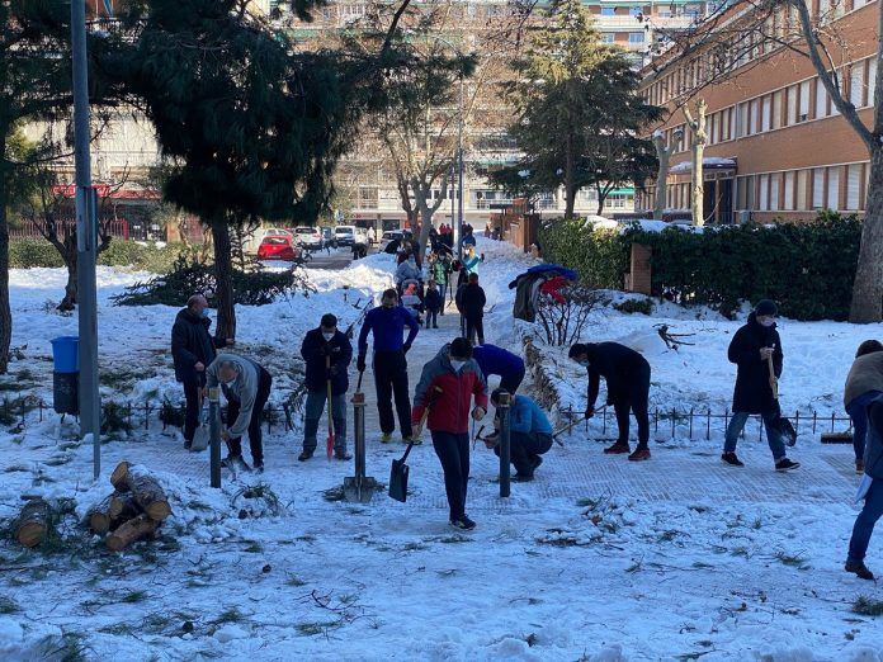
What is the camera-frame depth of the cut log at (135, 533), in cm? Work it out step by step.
Edge pixels: (106, 547), (156, 520)
Actual span across the view: about 39.9 cm
Span in pixels = sqrt((156 - 106)^2 + (547 - 520)^2) = 57 px
Focal length: about 1040 px
Distance = focal length * actual span / span in pixels = 1040 * 39.9 / 57 = 728.0 cm
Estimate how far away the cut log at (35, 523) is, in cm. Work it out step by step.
Edge pixels: (33, 499), (33, 548)
Actual span across the view: about 33.8 cm
Span in pixels = 548 - 499 = 49 px
Distance = focal length * actual span / span in pixels = 1040 * 33.8 / 49 = 717.4 cm
